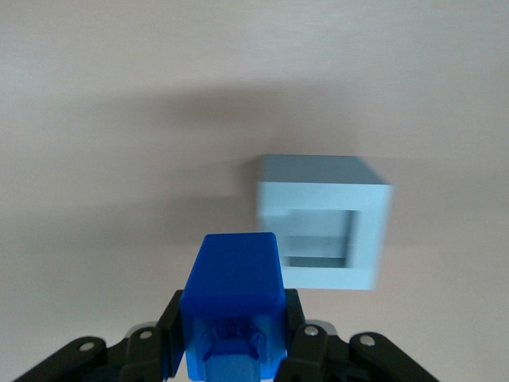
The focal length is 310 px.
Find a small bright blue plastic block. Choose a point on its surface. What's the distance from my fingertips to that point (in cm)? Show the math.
Where the fingertips would meet: at (238, 296), depth ~ 15.5 cm
Small bright blue plastic block: at (232, 300), depth ~ 13.1 cm
Ahead = object depth - fingertip depth = 13.1 - 15.5 = -2.4 cm
Right of the fingertips ~ -0.1 cm
Down from the fingertips ~ -0.7 cm
Straight-line distance = sqrt(ahead**2 + right**2 + down**2) = sqrt((-2.4)**2 + (-0.1)**2 + (-0.7)**2) = 2.5 cm
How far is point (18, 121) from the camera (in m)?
0.285
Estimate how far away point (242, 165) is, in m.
0.296
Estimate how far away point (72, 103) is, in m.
0.278
